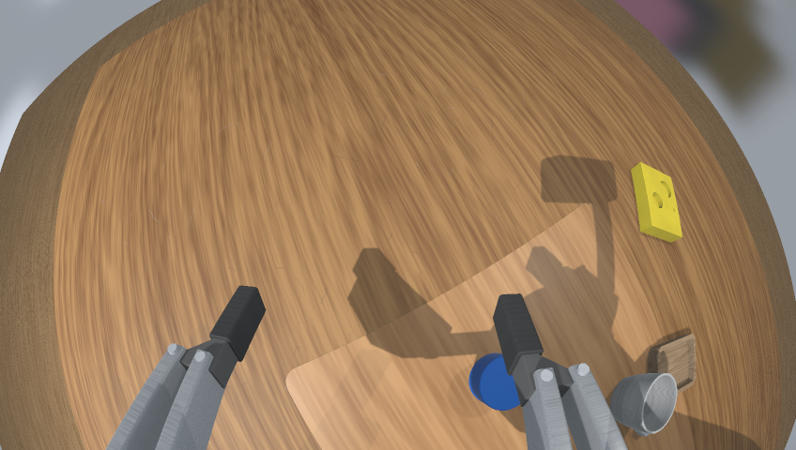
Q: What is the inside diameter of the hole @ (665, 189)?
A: Approximately 0.8 inches.
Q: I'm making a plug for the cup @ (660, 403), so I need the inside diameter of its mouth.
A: Approximately 1.8 inches.
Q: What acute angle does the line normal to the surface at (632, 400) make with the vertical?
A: Approximately 88°.
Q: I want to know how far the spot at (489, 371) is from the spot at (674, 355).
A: Approximately 8.8 inches.
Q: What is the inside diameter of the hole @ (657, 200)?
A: Approximately 0.7 inches.
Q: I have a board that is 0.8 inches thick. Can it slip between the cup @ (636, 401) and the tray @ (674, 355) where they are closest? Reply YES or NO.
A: NO.
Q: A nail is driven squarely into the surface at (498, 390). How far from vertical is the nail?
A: Approximately 0°.
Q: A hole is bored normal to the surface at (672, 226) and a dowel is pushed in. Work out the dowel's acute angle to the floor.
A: Approximately 90°.
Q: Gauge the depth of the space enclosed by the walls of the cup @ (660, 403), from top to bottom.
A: Approximately 1.6 inches.
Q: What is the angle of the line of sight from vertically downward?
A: Approximately 21°.
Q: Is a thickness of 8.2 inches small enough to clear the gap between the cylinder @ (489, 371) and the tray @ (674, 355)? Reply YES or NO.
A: NO.
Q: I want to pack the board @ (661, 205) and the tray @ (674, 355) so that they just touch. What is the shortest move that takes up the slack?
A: Approximately 4.1 inches.
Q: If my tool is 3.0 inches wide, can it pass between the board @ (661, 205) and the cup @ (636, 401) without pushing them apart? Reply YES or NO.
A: YES.
